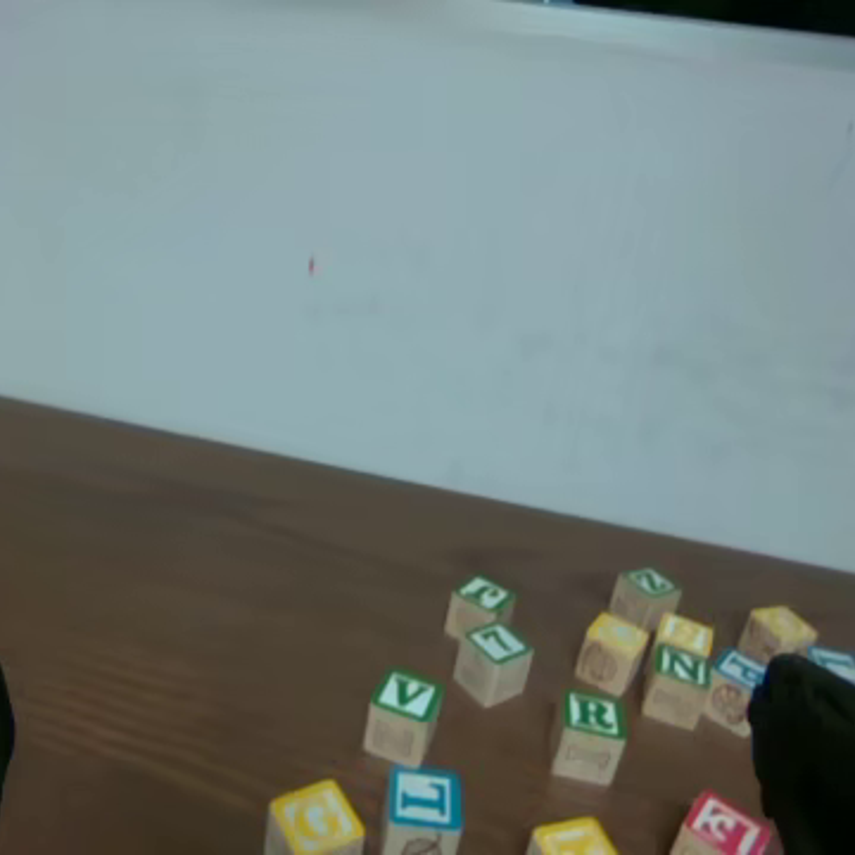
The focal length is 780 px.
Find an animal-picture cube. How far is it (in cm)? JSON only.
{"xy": [495, 656], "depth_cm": 41.7}
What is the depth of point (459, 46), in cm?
54.2
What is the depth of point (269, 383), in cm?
66.3
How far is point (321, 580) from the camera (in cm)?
51.3
